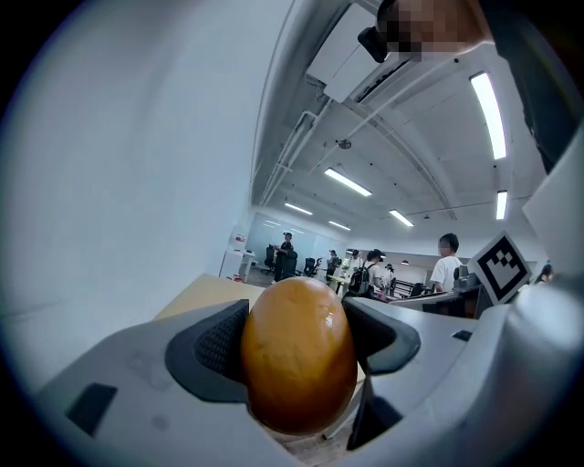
From where this photo was taken, how far away is point 335,218?

5.46 m

From where this photo was taken, how far away is point 389,181?

3.13 m

From where this photo was taken, how far away is point 366,171?

3.09 m

